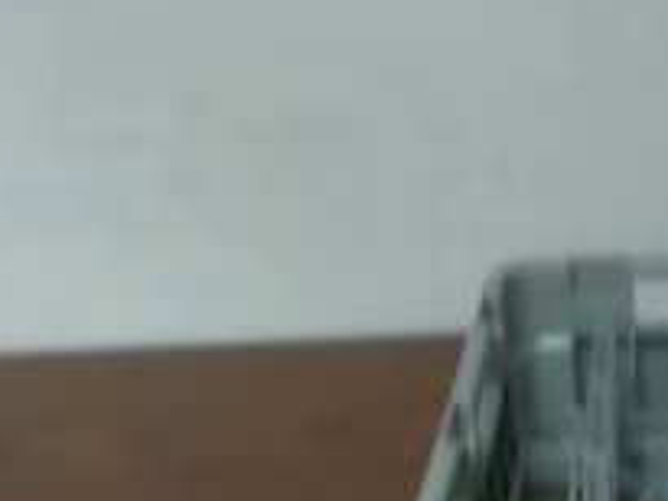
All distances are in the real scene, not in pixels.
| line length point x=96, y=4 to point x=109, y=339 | 21.5 centimeters |
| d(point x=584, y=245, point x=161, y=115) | 26.3 centimeters |
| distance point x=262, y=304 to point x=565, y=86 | 23.6 centimeters |
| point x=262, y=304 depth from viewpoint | 69.0 centimeters |
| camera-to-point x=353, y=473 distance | 56.0 centimeters |
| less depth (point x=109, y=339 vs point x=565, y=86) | point x=565, y=86 |
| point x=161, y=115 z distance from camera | 65.3 centimeters |
